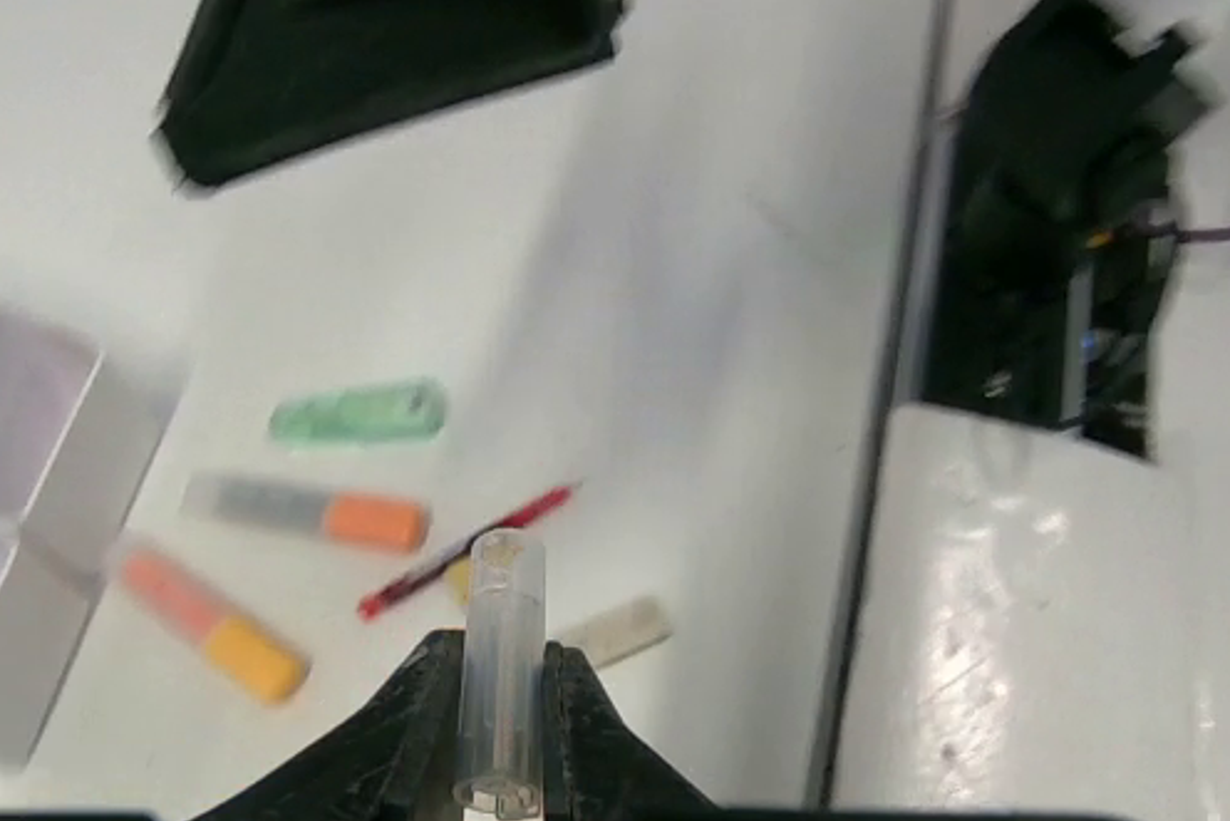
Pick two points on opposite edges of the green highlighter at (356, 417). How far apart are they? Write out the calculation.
Actual size ≈ 8.8 cm
Opposite edges: (270, 427), (445, 407)
Size in pixels = √((445 - 270)² + (427 - 407)²) = 176 px
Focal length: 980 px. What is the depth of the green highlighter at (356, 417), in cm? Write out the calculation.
Depth = focal length × actual size / size in pixels = 980 × 8.8 / 176 = 49.0 cm
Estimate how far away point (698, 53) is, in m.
0.593
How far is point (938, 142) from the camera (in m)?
0.556
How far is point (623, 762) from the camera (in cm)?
9.4
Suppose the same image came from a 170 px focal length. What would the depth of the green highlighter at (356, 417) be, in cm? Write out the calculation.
Depth = focal length × actual size / size in pixels = 170 × 8.8 / 176 = 8.5 cm
